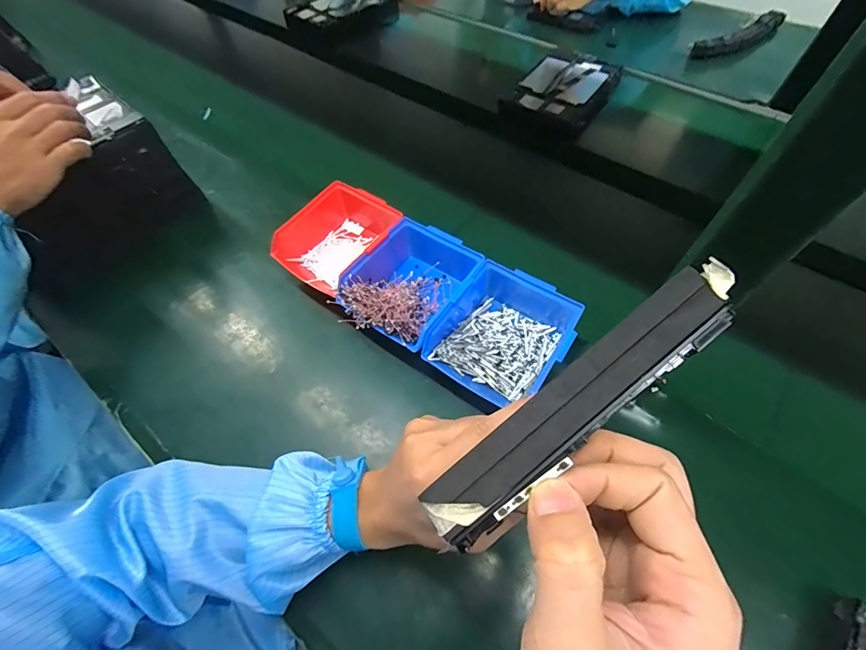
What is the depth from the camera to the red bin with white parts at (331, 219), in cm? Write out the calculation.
Edge pixels: (368, 191), (295, 277)
Real size parallel to the image plane ≈ 14.8 cm
Apparent size = √((368 - 295)² + (277 - 191)²) = 113 px
Focal length ≈ 390 px
Depth = focal length · real size / apparent size = 390 · 14.8 / 113 = 51.1 cm
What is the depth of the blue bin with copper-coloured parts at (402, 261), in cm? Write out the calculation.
Edge pixels: (449, 234), (376, 330)
Real size parallel to the image plane ≈ 14.5 cm
Apparent size = √((449 - 376)² + (330 - 234)²) = 121 px
Depth = focal length · real size / apparent size = 390 · 14.5 / 121 = 46.7 cm
